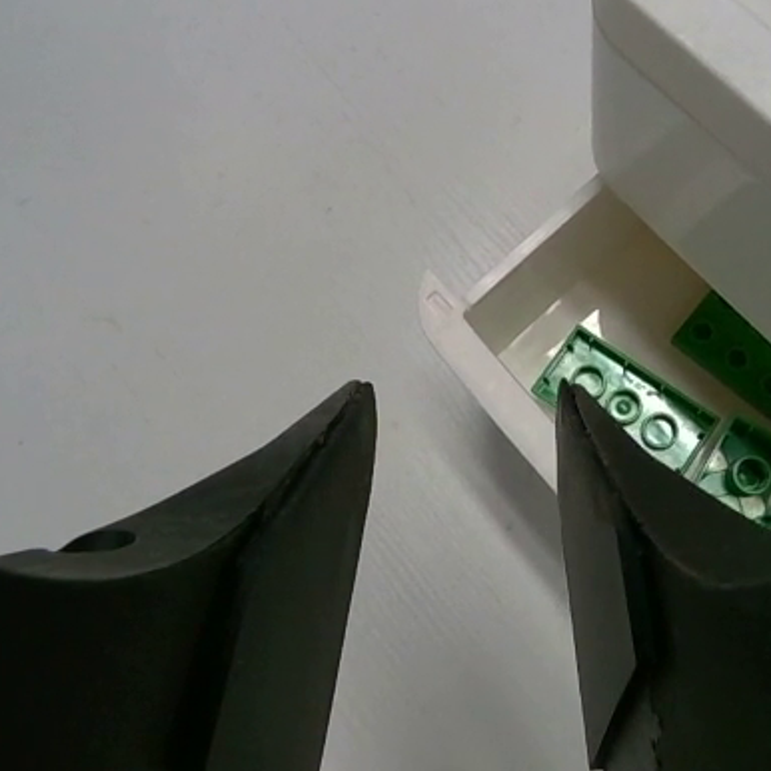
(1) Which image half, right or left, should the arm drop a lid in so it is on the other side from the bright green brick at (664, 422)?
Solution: Left
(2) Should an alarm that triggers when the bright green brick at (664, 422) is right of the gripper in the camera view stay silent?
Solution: No
